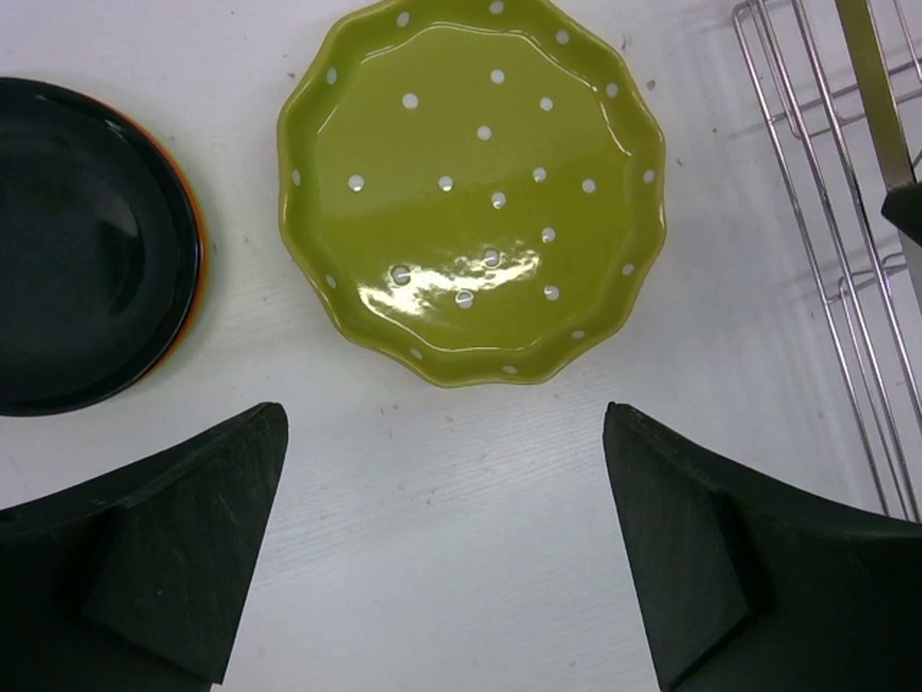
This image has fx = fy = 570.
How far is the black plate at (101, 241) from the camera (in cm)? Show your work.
Real size ≈ 13.2 cm
Edges: (101, 104), (101, 398)
Apparent size = 398 - 104 = 294 px
Distance from the camera = focal length × real size / apparent size = 570 × 13.2 / 294 = 25.6 cm
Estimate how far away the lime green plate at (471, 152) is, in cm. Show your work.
Real size ≈ 18.6 cm
Edges: (281, 195), (661, 189)
Apparent size = √((661 - 281)² + (195 - 189)²) = 380 px
Distance from the camera = focal length × real size / apparent size = 570 × 18.6 / 380 = 27.9 cm
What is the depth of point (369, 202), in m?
0.266
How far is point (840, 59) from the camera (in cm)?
33.3
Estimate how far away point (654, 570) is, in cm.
11.2
